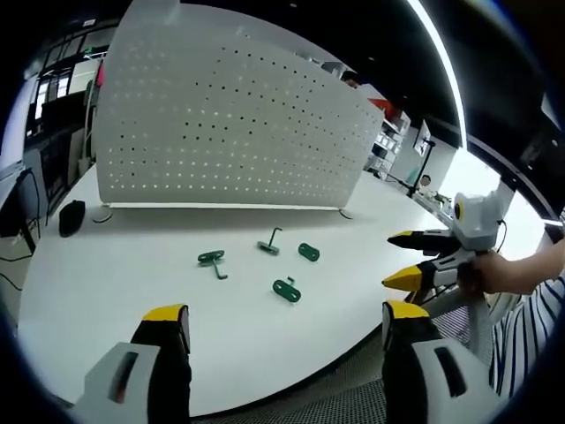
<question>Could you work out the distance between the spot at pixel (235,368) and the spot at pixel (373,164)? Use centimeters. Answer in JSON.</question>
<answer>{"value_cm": 426.6}</answer>
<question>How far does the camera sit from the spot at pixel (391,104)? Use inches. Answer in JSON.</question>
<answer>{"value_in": 130.9}</answer>
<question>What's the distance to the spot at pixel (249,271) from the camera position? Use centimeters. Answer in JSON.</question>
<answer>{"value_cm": 28.8}</answer>
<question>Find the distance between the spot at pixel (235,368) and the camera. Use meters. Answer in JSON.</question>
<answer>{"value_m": 0.152}</answer>
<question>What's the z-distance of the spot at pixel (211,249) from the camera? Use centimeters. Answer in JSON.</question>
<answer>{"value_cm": 30.0}</answer>
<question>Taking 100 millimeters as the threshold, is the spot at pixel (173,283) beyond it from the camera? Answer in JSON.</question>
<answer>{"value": true}</answer>
